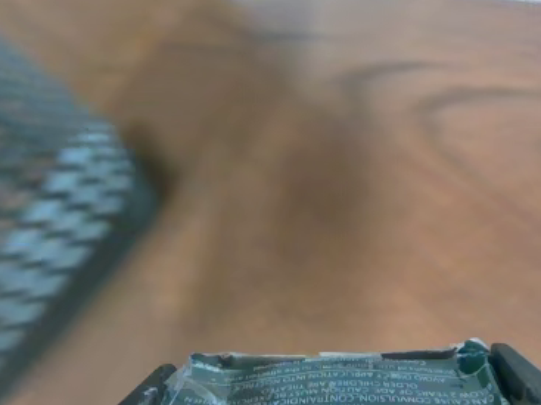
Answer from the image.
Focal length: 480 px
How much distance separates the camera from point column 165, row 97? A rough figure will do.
64 centimetres
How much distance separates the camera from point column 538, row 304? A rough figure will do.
22 centimetres
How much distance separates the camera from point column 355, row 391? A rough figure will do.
7 centimetres
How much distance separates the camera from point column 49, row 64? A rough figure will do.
77 centimetres
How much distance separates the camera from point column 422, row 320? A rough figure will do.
26 centimetres
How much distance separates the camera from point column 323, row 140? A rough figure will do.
39 centimetres
